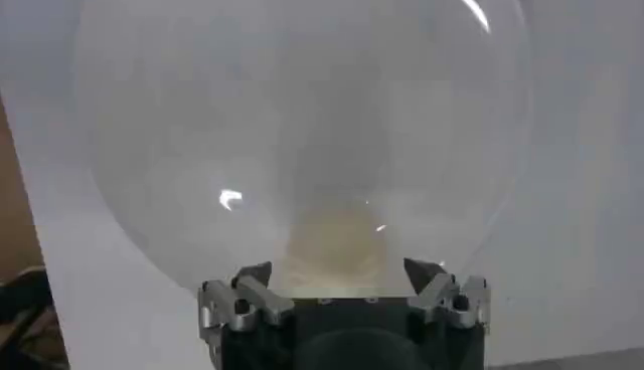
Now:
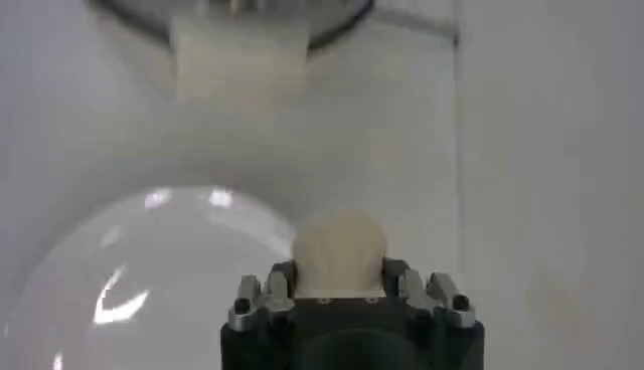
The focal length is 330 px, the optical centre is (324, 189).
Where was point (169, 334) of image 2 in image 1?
[288, 133]
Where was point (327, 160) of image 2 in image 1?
out of view
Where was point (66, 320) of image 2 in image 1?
[150, 94]
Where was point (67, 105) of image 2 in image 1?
out of view
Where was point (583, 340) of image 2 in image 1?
out of view
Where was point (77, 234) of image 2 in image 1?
out of view
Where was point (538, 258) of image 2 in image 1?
out of view
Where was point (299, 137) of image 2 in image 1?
out of view
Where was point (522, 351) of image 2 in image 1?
out of view
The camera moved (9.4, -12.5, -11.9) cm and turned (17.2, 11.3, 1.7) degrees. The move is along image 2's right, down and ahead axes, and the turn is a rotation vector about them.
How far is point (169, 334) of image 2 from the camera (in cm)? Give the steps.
In image 1: (288, 133)
Lens distortion: small
With the camera's turn undone = (288, 133) rotated by (-17.2, -11.3, -1.7) degrees = (219, 235)
Shift in y = 235 - 334 = -99 px
Pixels from centre = 235 - 189 = 46 px
Depth = (focal length · move down - pixels from centre · move ahead) / shift = (330 · (-12.5) - 46 · (-11.9)) / (-99) = (-4125 - (-547.4)) / (-99) = -3577.6 / (-99) = 36.1 cm
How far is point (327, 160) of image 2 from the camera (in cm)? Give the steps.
In image 1: out of view, so can't triangulate
Depth by eye ≈ 42.7 cm
